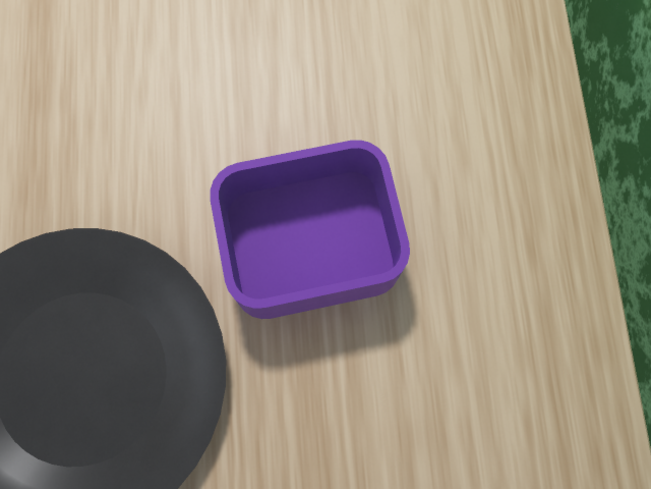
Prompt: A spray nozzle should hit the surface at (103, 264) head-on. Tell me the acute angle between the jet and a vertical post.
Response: 22°

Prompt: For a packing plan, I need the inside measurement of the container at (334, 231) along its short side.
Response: 10 centimetres

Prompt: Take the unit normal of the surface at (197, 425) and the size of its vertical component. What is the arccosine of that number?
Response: 22°

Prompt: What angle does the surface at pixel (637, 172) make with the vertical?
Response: 0°

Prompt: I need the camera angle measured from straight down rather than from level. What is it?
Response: 14°

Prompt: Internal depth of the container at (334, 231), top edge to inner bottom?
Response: 5 centimetres

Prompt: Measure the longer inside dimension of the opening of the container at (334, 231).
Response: 13 centimetres

